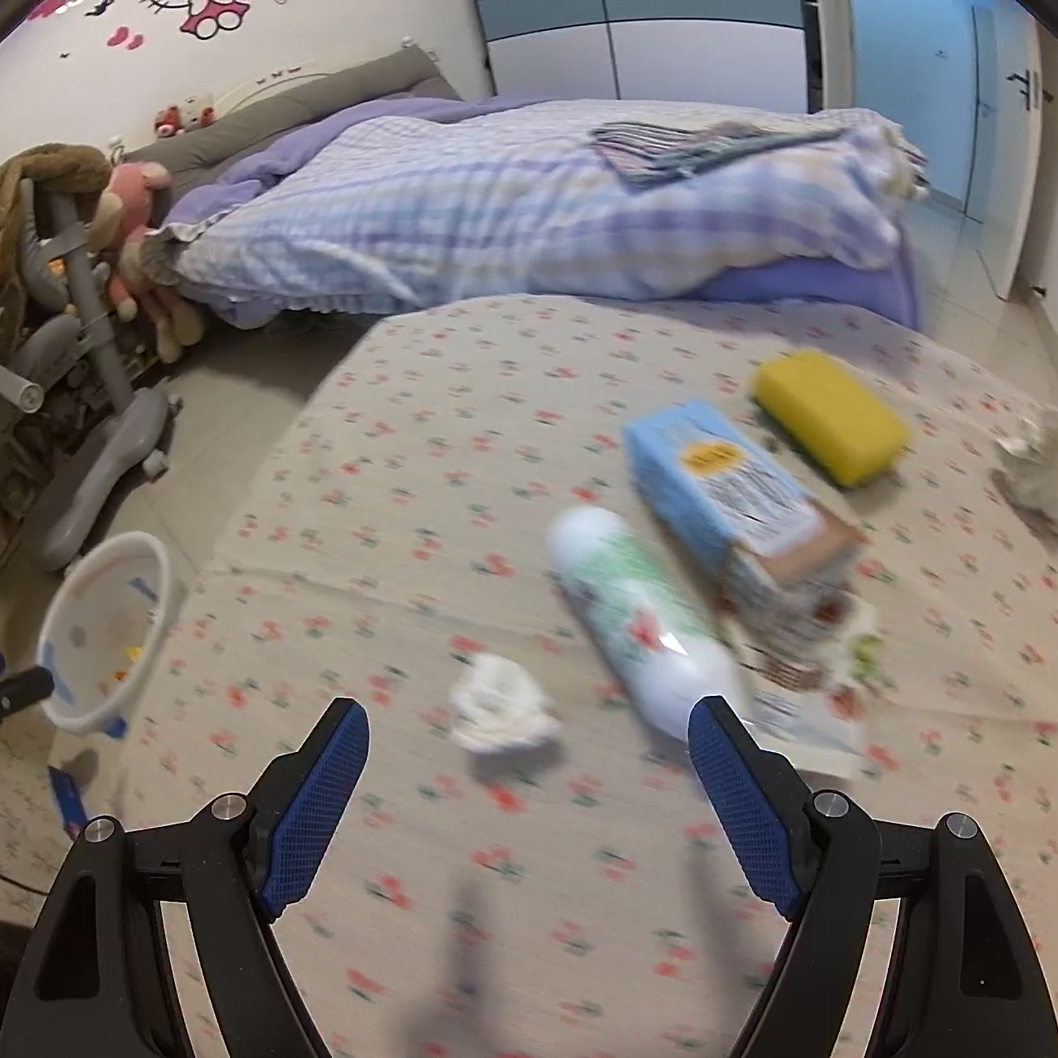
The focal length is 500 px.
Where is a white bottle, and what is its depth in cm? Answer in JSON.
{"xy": [650, 633], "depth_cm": 17.1}
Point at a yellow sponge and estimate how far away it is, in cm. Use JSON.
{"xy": [850, 431], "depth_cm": 21.6}
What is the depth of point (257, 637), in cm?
24.5
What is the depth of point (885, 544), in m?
0.216
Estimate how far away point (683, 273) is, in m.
0.323
